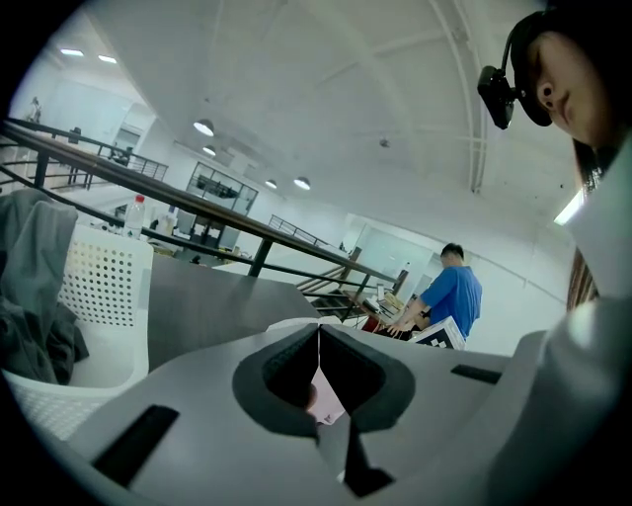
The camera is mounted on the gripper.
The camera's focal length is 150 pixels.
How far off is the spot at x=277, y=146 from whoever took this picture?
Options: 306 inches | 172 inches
172 inches

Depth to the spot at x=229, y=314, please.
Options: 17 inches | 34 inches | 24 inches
17 inches

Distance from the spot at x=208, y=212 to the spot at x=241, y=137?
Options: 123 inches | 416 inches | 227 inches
227 inches

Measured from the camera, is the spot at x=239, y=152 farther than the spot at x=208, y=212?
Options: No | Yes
Yes

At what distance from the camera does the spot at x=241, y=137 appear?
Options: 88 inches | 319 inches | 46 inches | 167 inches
167 inches

